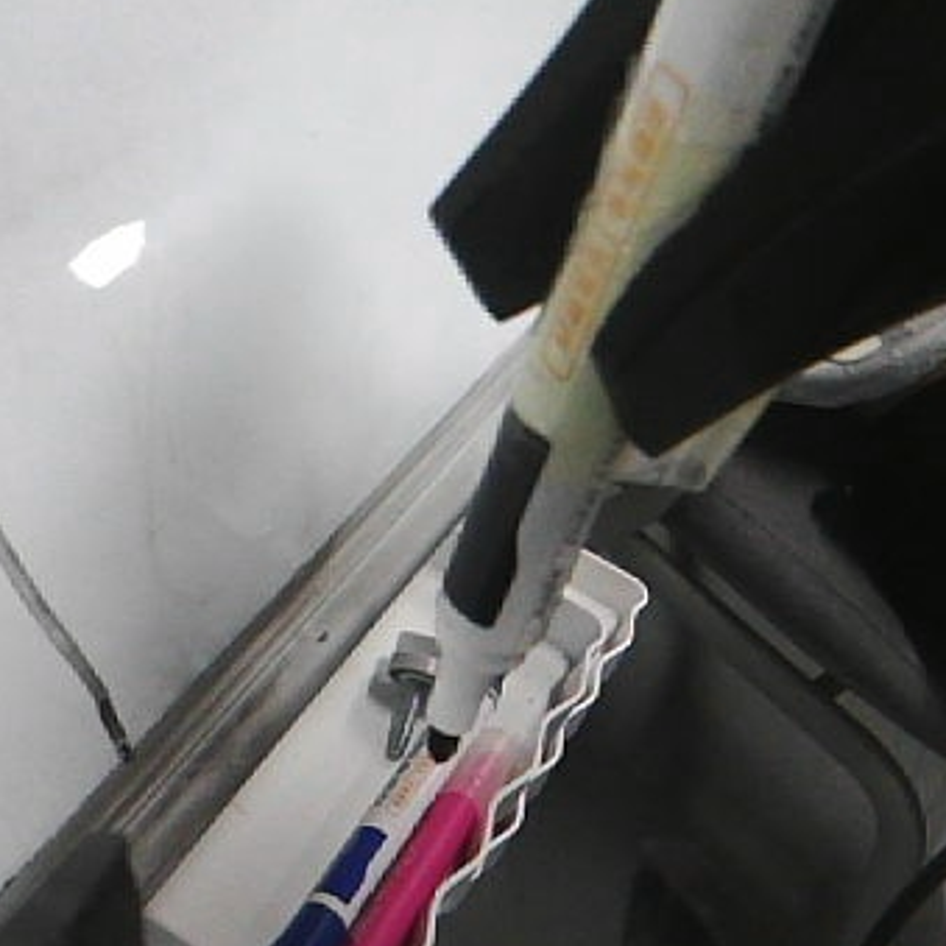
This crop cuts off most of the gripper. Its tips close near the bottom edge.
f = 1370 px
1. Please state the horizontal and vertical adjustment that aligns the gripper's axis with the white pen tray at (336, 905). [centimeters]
1.3 cm to the left, 17.5 cm down
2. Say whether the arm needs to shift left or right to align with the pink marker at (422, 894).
right
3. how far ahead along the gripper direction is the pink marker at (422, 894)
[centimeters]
26.3 cm
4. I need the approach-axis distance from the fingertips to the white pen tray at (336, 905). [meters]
0.251 m
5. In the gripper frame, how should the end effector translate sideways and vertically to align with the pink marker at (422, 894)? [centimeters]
1.3 cm to the right, 18.0 cm down
